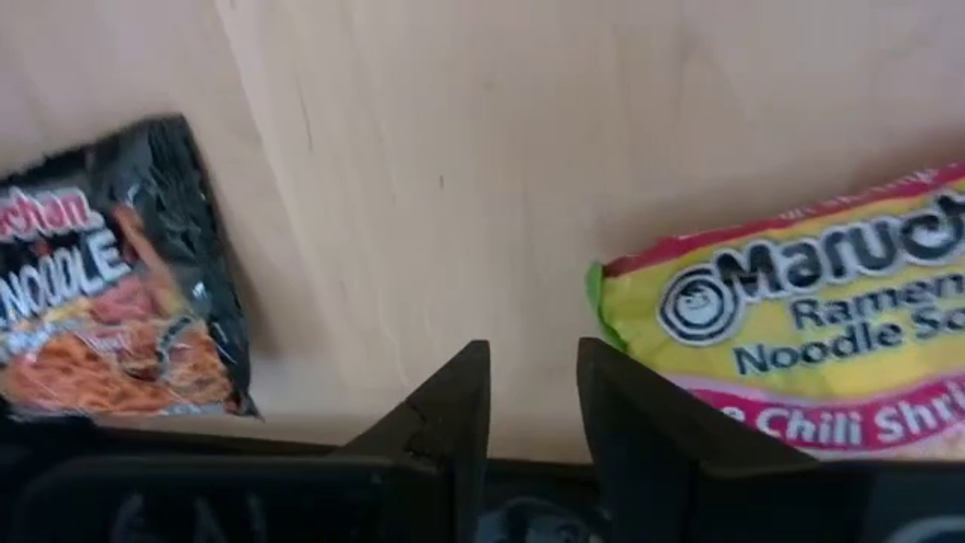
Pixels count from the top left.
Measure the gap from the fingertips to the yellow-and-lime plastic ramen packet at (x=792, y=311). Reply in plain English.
The straight-line distance between the gripper tips and the yellow-and-lime plastic ramen packet at (x=792, y=311) is 0.072 m.
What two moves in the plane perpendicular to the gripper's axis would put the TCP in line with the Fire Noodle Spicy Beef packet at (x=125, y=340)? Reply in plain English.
The sideways and vertical offset from the gripper's axis to the Fire Noodle Spicy Beef packet at (x=125, y=340) is 0.155 m to the left and 0.038 m down.
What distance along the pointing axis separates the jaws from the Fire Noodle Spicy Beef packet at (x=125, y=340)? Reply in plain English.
Projected onto the approach axis, the distance from the fingertips to the Fire Noodle Spicy Beef packet at (x=125, y=340) comes to 0.076 m.
